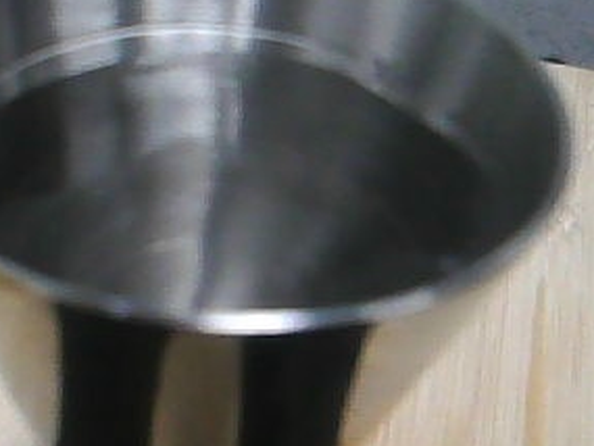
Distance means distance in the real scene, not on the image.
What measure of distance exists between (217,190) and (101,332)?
0.175ft

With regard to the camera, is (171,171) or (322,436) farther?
(171,171)

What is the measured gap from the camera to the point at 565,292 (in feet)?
0.826

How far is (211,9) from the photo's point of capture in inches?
4.48

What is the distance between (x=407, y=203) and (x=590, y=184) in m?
0.190

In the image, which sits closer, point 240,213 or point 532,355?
point 240,213

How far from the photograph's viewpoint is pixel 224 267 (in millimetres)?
118

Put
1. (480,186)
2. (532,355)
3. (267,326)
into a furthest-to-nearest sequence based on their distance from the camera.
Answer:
(532,355) → (480,186) → (267,326)

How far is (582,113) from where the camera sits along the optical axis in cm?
31.8

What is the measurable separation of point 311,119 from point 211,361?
0.054m

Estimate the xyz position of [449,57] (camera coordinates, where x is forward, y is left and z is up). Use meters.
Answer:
(0.107, -0.015, 0.017)

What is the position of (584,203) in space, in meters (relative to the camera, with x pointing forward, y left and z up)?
(0.281, -0.075, 0.005)

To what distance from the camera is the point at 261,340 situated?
6.5cm

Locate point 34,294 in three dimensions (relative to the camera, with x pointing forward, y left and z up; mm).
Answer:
(65, 17, -5)

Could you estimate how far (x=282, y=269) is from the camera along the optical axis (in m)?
0.117

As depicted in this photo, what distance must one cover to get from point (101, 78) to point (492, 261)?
0.052 meters

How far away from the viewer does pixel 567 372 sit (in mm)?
231

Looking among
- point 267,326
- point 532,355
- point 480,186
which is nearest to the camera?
point 267,326

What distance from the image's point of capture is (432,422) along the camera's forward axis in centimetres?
21.5

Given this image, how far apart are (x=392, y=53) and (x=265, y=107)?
0.015 meters

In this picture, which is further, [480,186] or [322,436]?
[480,186]

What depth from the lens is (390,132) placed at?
11.3 cm
